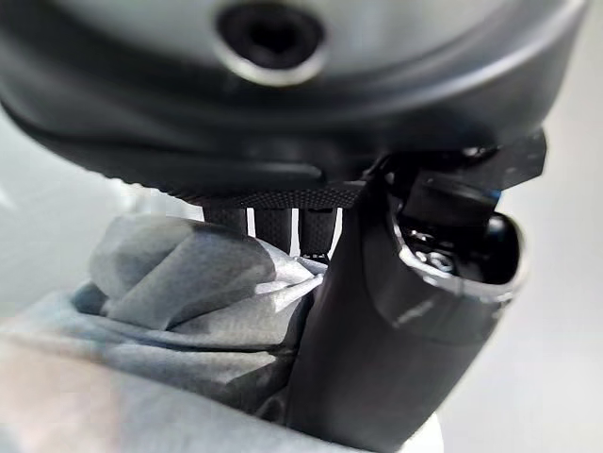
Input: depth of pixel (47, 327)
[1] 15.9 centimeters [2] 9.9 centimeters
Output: [2]
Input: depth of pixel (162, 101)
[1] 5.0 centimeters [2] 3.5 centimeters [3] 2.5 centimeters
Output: [1]
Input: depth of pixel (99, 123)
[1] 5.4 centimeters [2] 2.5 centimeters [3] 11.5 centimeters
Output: [1]
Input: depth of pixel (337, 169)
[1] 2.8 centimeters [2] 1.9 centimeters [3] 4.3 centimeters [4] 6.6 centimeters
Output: [4]
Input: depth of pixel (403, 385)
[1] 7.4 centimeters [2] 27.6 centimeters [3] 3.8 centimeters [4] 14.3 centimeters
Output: [1]
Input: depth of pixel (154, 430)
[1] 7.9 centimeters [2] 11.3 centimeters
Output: [1]
